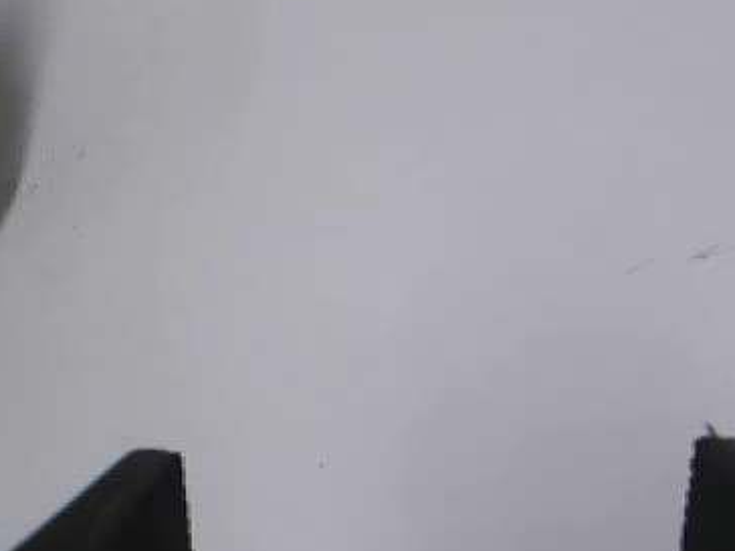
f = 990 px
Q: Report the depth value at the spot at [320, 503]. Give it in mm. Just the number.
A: 338
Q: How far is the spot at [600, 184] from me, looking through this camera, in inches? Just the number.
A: 15.7
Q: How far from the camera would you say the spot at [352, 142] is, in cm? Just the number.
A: 43.1
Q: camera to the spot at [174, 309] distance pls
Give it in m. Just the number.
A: 0.394
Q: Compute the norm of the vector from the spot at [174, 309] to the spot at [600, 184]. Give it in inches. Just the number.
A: 7.0
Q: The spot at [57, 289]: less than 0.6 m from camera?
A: yes
